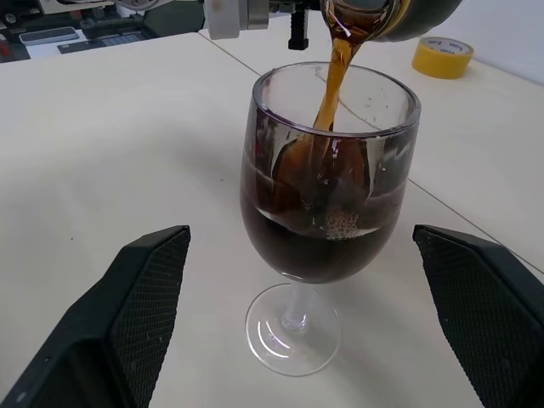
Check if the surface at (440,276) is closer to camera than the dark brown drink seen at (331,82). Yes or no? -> Yes.
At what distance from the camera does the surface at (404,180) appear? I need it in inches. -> 5 inches.
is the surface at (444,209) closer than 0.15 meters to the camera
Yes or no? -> No.
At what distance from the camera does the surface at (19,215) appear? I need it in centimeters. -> 29 centimeters.
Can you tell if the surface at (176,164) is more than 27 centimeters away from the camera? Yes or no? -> Yes.
